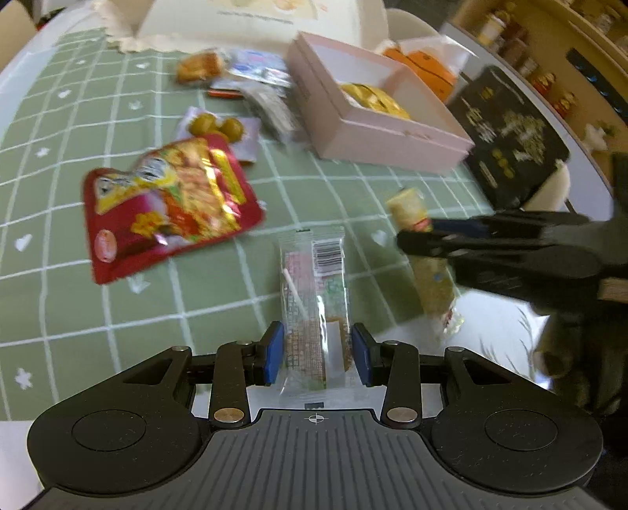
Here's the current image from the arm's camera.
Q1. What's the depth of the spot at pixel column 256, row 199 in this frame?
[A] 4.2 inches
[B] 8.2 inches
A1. B

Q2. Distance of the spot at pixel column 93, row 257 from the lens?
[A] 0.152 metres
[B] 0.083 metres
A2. A

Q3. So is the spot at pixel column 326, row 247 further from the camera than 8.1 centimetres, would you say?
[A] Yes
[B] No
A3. A

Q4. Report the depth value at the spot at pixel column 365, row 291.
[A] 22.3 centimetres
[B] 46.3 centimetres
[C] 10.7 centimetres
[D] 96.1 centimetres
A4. A

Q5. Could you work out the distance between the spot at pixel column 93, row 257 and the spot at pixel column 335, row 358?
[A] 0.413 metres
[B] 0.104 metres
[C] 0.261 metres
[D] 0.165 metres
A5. D

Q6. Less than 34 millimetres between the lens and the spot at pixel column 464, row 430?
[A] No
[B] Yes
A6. A

